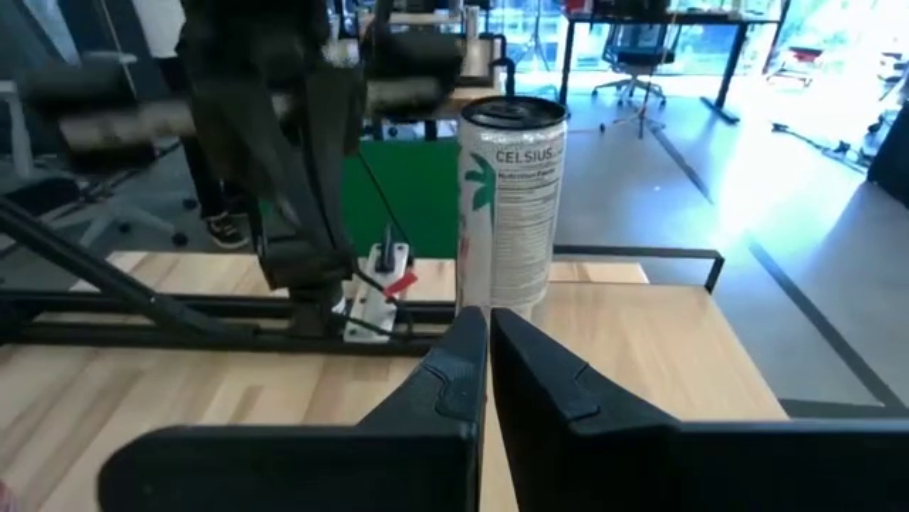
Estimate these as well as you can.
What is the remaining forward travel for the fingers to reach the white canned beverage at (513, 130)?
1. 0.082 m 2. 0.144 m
2
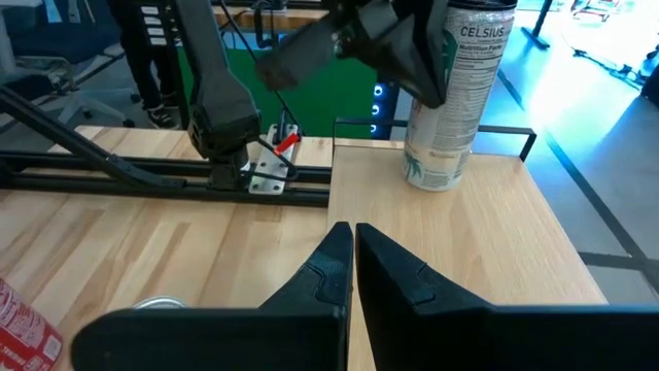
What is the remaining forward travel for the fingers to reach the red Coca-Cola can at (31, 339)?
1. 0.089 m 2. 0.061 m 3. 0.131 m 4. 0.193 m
3
